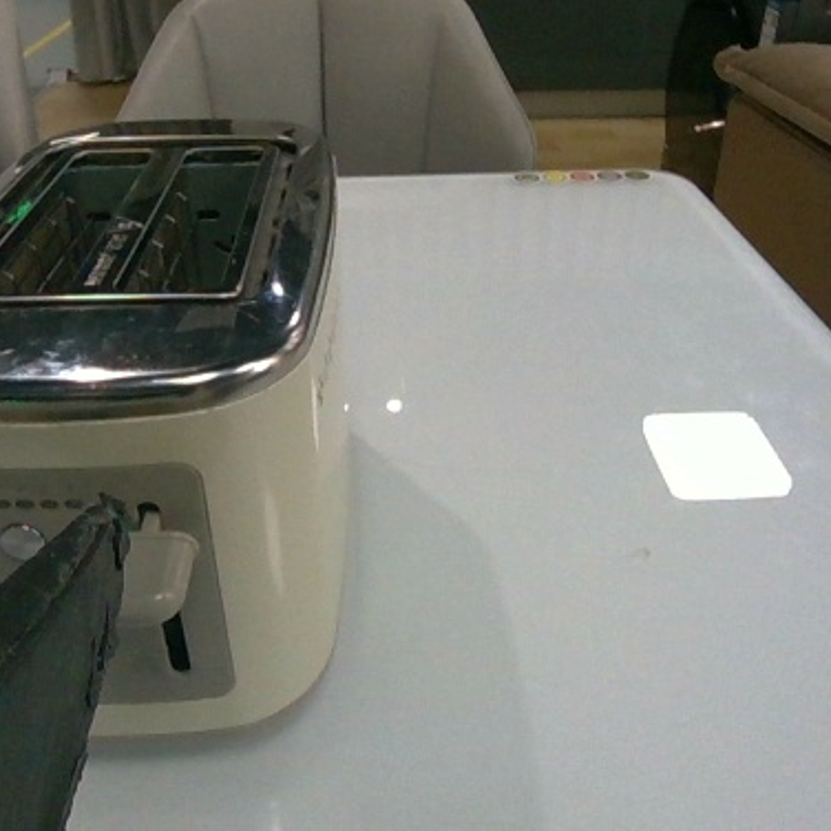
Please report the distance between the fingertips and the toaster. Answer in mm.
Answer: Looks like 194 millimetres.
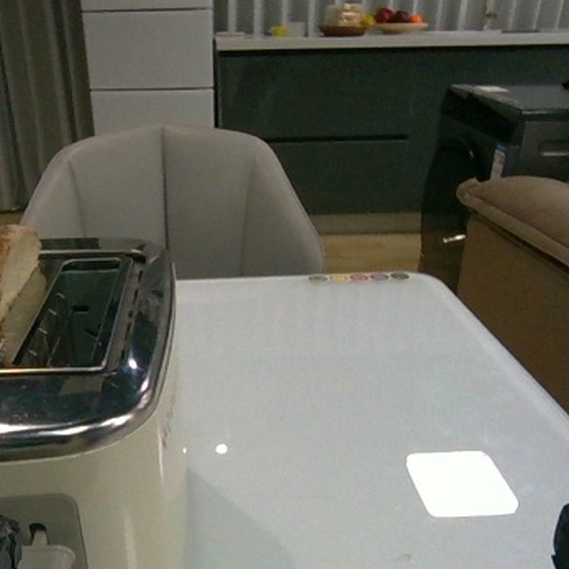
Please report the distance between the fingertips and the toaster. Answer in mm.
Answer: Looks like 167 millimetres.
